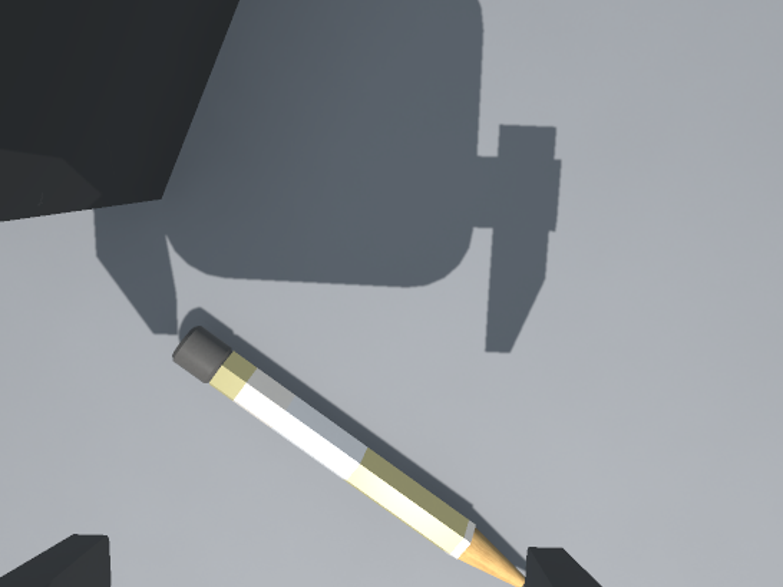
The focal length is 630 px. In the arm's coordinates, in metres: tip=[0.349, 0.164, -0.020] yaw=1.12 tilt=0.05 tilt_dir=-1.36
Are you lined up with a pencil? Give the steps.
Pencil: pixel (340, 452)
Going straight down, the gripper lands at: (345, 444)
Offset right in the picture ≈ 0.000 m
Offset up in the picture ≈ -0.001 m
Picture right, in the arm's axes = (cos(yaw), sin(yaw)) = (cos(1.12), sin(1.12)) = (0.436, 0.900)
Picture up, in the arm's axes = (-sin(yaw), cos(yaw)) = (-0.900, 0.436)
Move = offset right * picture right + offset up * picture up = 0.000 * (0.436, 0.900) + (-0.001) * (-0.900, 0.436) = (0.001, 0.000) m
Goal = tip + move = (0.349, 0.164) + (0.001, 0.000) = (0.350, 0.164) m
Distance to move = sqrt(0.001^2 + 0.000^2) = 0.001 m
Lined up (within 0.02 m)? 0.001 < 0.02, so yes
